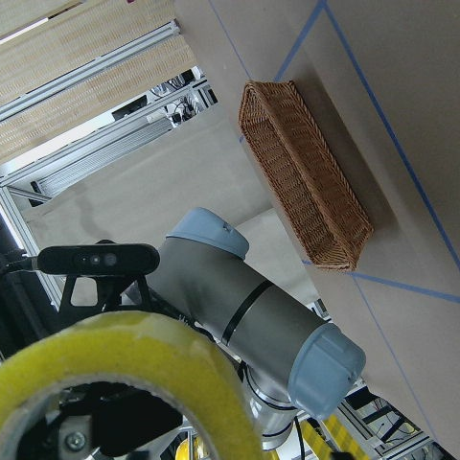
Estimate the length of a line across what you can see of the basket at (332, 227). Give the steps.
Actual span ≈ 32.1 cm
Opposite edges: (252, 82), (355, 268)
Span in pixels = sqrt((355 - 252)^2 + (268 - 82)^2) = 213 px
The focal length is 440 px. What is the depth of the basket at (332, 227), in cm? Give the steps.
Distance = focal length * actual span / span in pixels = 440 * 32.1 / 213 = 66.3 cm
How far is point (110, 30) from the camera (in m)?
1.683
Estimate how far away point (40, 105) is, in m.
1.747
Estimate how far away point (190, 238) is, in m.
0.455
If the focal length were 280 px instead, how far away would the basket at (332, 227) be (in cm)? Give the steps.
Distance = focal length * actual span / span in pixels = 280 * 32.1 / 213 = 42.2 cm
